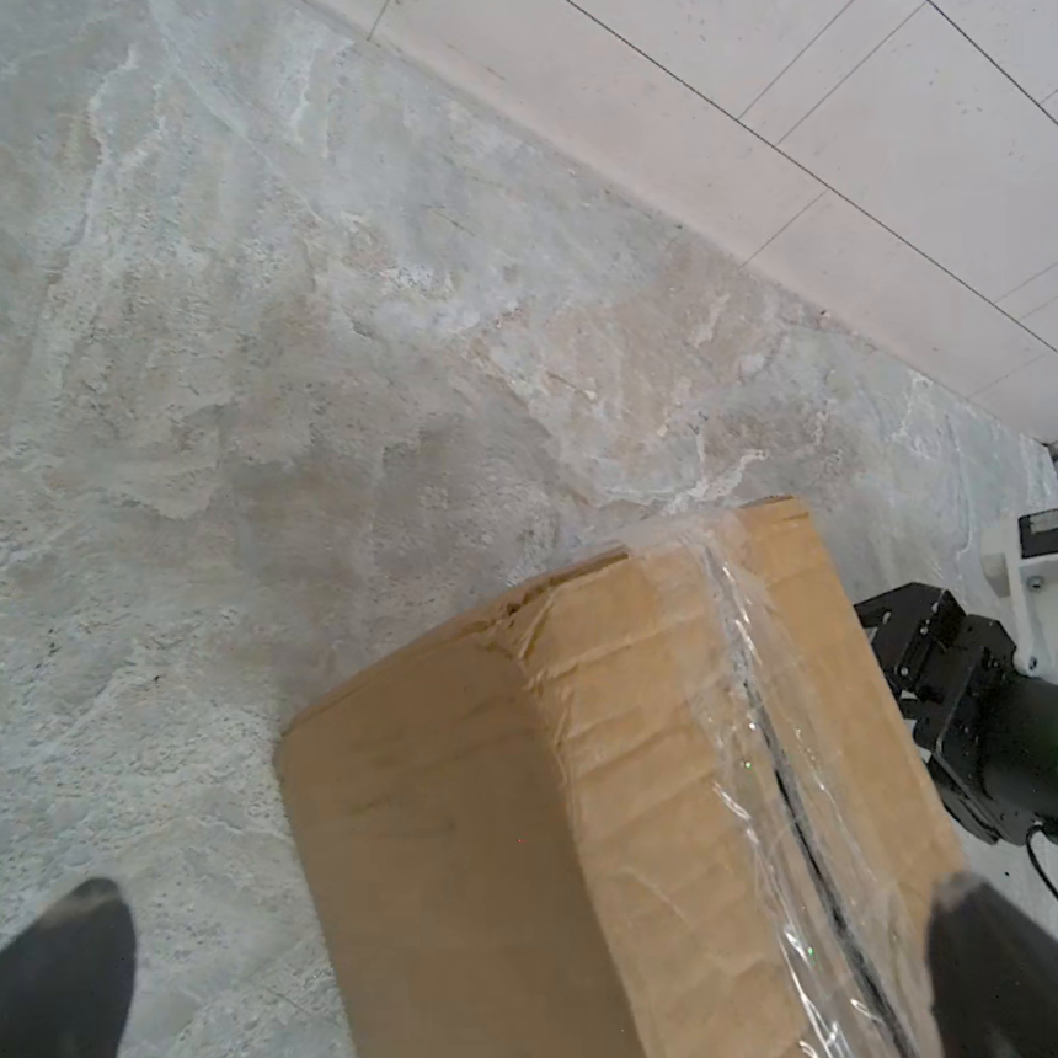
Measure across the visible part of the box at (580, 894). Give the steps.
Real size ≈ 19.0 cm
Endpoints: (334, 967), (932, 792)
Size in pixels = √((932 - 334)² + (967 - 792)²) = 623 px
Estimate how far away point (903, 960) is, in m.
0.20
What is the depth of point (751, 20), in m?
0.52
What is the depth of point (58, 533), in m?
0.29
